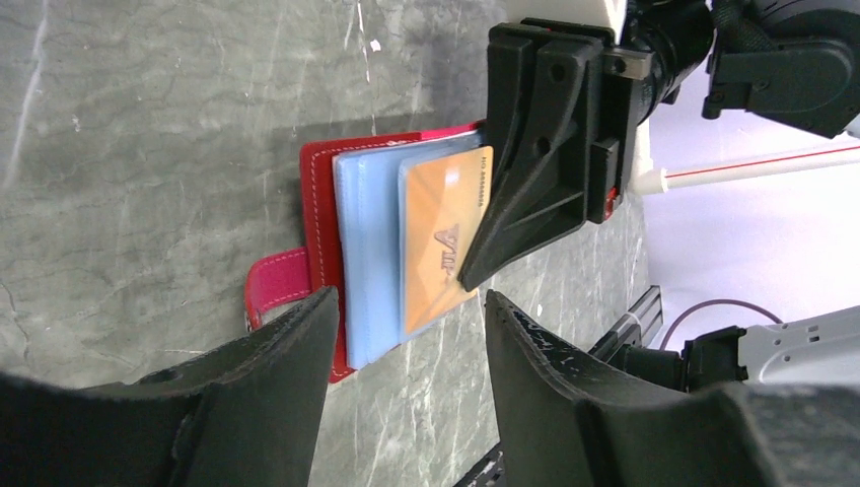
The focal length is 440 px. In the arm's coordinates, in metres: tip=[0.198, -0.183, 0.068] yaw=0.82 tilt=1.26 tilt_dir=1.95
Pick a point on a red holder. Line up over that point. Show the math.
Red holder: at (316, 194)
Spot straight below the gripper: (302, 298)
Offset right in the image ≈ -0.011 m (measured in the arm's xy plane; from this camera angle, the point appears right of the landing spot)
Offset up in the image ≈ 0.040 m
Image right, in the arm's axes = (cos(yaw), sin(yaw)) = (cos(0.82), sin(0.82)) = (0.682, 0.731)
Image up, in the arm's axes = (-sin(yaw), cos(yaw)) = (-0.731, 0.682)
Move = offset right × image right + offset up × image up = -0.011 × (0.682, 0.731) + 0.040 × (-0.731, 0.682) = (-0.037, 0.019) m
Target = tip + move = (0.198, -0.183) + (-0.037, 0.019) = (0.161, -0.164) m
Length of the move = √((-0.037)² + 0.019²) = 0.042 m
Lined up to begin with (within 0.02 m)? 0.042 ≥ 0.02, so no
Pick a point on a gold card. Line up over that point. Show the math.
Gold card: at (441, 238)
Spot straight below the gripper: (302, 298)
Offset right in the image ≈ 0.046 m
Offset up in the image ≈ 0.030 m
Image right, in the arm's axes = (cos(yaw), sin(yaw)) = (cos(0.82), sin(0.82)) = (0.682, 0.731)
Image up, in the arm's axes = (-sin(yaw), cos(yaw)) = (-0.731, 0.682)
Move = offset right × image right + offset up × image up = 0.046 × (0.682, 0.731) + 0.030 × (-0.731, 0.682) = (0.009, 0.054) m
Target = tip + move = (0.198, -0.183) + (0.009, 0.054) = (0.207, -0.129) m
Length of the move = √(0.009² + 0.054²) = 0.055 m
Lined up to begin with (within 0.02 m)? 0.055 ≥ 0.02, so no
